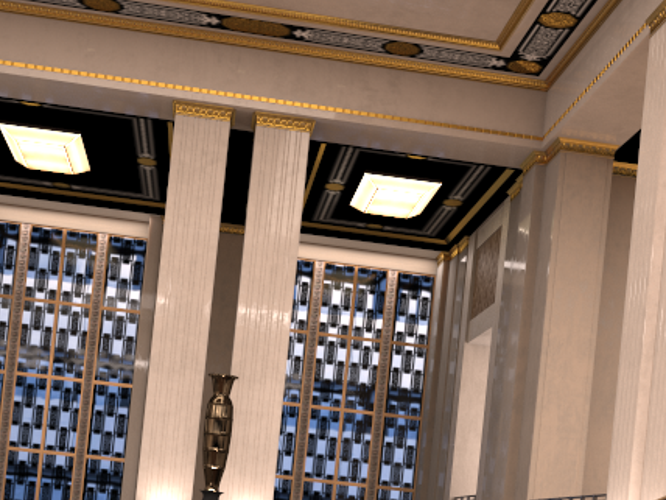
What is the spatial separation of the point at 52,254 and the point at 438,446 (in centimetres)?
770

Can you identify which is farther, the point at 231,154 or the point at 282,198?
the point at 231,154

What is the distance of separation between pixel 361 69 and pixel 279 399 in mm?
4386

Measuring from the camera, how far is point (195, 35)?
18.3m

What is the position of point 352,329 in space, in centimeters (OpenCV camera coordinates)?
(35, 145, 2541)

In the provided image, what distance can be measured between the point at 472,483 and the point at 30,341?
8329 mm

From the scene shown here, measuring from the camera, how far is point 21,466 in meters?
24.3

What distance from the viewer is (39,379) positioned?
24643mm

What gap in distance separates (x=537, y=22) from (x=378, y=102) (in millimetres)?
2529

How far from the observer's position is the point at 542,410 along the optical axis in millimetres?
17246

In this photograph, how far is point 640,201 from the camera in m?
13.5

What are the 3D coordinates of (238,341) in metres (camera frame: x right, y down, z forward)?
(-1.21, 1.17, 17.75)

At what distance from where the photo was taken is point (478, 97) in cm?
1853

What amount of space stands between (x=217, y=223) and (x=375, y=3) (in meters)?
3.37

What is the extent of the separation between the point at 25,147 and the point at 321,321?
6.67 m

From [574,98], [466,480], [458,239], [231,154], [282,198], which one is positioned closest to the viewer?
[574,98]

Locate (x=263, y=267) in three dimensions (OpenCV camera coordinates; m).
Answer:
(-0.89, 0.23, 17.98)

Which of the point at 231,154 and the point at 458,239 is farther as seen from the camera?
the point at 458,239

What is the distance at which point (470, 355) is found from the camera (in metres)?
22.9

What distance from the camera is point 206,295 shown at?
17823 millimetres

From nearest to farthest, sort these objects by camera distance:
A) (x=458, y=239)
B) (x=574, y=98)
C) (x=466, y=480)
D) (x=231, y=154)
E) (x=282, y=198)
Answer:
1. (x=574, y=98)
2. (x=282, y=198)
3. (x=231, y=154)
4. (x=466, y=480)
5. (x=458, y=239)

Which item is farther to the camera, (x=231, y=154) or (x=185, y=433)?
(x=231, y=154)

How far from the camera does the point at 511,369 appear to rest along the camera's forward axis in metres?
18.3
